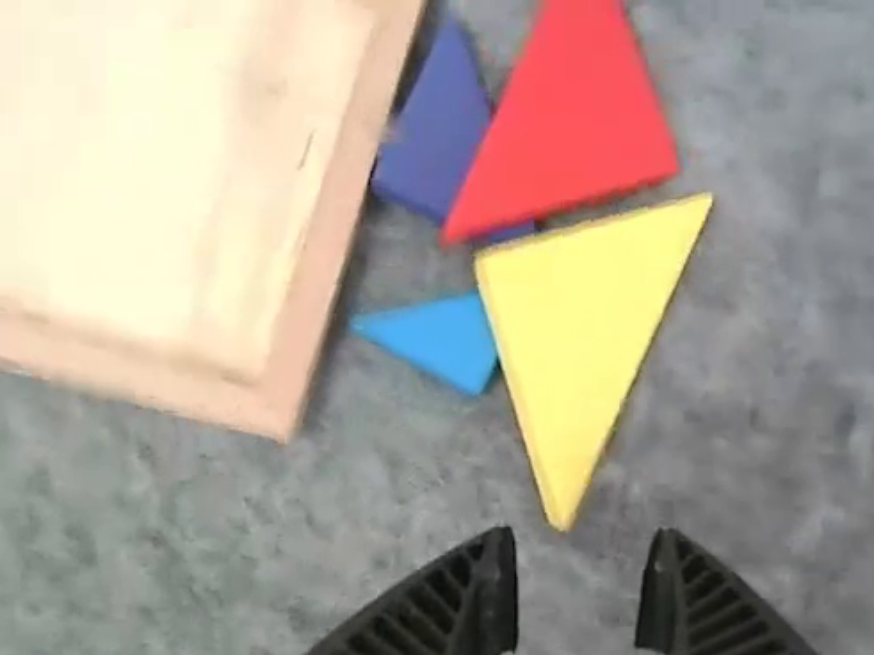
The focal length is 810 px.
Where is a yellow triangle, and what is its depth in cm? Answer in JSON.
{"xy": [581, 324], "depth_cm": 20.3}
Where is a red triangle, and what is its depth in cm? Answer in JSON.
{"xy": [566, 121], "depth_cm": 21.0}
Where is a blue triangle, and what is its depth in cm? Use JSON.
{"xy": [433, 337], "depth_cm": 19.7}
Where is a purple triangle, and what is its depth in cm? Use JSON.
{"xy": [433, 136], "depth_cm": 20.1}
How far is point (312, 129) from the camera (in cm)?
19.8
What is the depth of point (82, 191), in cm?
18.8
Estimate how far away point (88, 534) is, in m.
0.19
